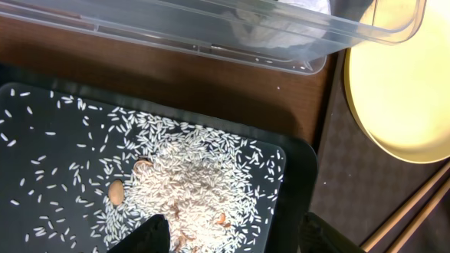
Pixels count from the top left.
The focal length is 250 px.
Query: From the wrist cam's point of view, where is the black tray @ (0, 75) relative to the gripper's aim, horizontally and vertically? Report lengths in mm. Reply in plain English.
Result: Correction is 166 mm to the left and 35 mm up.
Query: Question for the scene: gripper goes 58 mm ahead in its facing direction — is the black tray still beyond it?
Result: yes
